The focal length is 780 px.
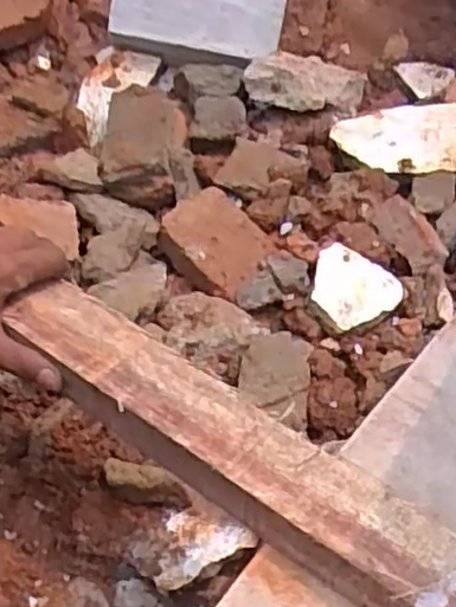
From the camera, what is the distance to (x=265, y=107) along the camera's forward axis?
0.97m

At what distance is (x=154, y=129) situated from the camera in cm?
89.6

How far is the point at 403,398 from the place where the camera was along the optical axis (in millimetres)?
578

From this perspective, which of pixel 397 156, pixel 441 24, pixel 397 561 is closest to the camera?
pixel 397 561

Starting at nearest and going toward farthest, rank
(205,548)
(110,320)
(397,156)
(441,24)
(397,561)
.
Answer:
(397,561) → (110,320) → (205,548) → (397,156) → (441,24)

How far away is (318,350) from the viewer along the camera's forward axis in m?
0.73

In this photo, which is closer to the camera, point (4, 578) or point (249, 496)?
point (249, 496)

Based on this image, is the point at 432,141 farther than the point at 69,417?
Yes

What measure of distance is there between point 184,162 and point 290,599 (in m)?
0.55

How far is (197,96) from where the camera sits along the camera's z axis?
94.6cm

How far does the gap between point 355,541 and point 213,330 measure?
34.1 cm

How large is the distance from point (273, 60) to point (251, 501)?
0.62m

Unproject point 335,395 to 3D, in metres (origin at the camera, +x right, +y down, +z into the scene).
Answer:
(0.096, 0.083, 0.694)

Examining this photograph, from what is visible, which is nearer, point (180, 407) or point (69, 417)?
point (180, 407)

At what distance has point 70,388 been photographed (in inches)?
21.11

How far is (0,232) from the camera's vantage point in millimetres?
582

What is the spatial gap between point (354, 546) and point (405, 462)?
11.1cm

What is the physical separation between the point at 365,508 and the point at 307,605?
70mm

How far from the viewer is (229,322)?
0.76 metres

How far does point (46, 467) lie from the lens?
68.8cm

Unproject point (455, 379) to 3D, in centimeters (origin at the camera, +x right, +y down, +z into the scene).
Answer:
(17.3, 5.8, 59.7)

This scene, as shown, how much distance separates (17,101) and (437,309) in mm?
582

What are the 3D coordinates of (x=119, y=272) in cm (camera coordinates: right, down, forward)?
(-10.9, -2.9, 79.8)
